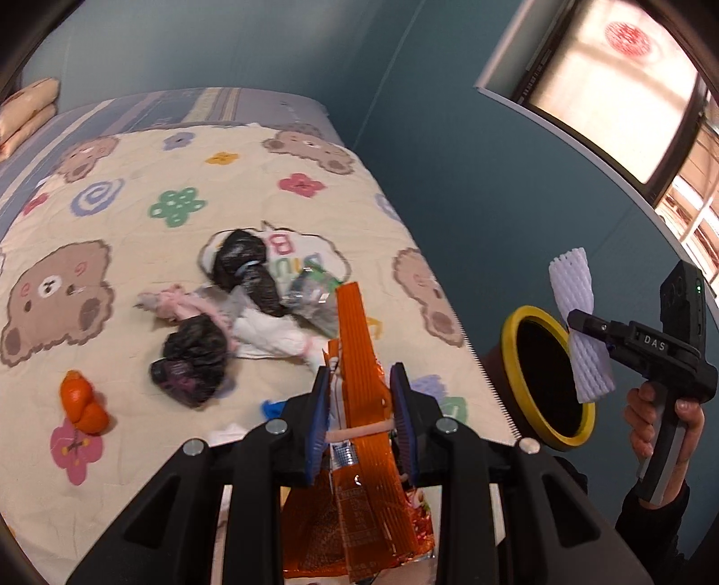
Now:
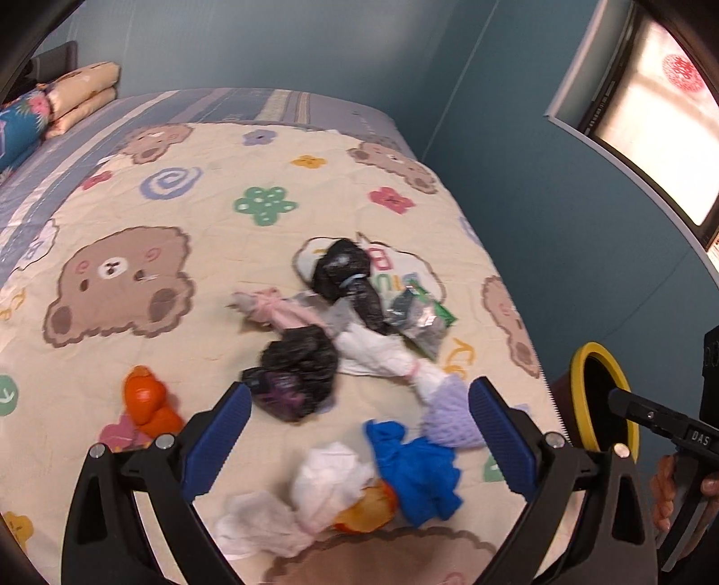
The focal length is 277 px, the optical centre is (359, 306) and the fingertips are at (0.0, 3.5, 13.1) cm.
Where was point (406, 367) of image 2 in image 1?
[298, 346]
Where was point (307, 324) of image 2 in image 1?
[199, 313]
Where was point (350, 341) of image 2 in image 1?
[245, 326]
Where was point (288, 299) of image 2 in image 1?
[190, 293]
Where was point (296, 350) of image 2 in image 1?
[185, 338]
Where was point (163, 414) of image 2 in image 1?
[91, 409]
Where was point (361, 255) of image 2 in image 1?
[255, 242]
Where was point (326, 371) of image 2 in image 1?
[213, 355]
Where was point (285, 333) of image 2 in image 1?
[181, 324]
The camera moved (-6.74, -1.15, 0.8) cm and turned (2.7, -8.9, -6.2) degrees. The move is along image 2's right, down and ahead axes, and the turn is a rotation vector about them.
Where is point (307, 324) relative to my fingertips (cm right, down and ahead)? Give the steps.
Same point in image 1: (199, 313)
Lens distortion: too large to triangulate
Depth by eye ≈ 26.8 cm
Right of the camera = (x − centre x) × depth / focal length = (307 − 359) × 26.8 / 277 = -5.0 cm
Down from the camera = (y − centre y) × depth / focal length = (324 − 306) × 26.8 / 277 = 1.7 cm
From the fingertips = (right, down, depth) − fingertips = (-5.0, 1.7, 26.8) − (0.0, 3.5, 13.1) = (-5.0, -1.8, 13.7) cm
Would the fingertips close on that exact spot? no
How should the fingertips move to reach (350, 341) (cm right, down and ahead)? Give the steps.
Same point in image 1: (245, 326)
Lens distortion: too large to triangulate
Depth by eye ≈ 27.0 cm
Right of the camera = (x − centre x) × depth / focal length = (350 − 359) × 27.0 / 277 = -0.9 cm
Down from the camera = (y − centre y) × depth / focal length = (341 − 306) × 27.0 / 277 = 3.4 cm
From the fingertips = (right, down, depth) − fingertips = (-0.9, 3.4, 27.0) − (0.0, 3.5, 13.1) = (-0.9, -0.1, 13.9) cm
Would the fingertips close on that exact spot? no
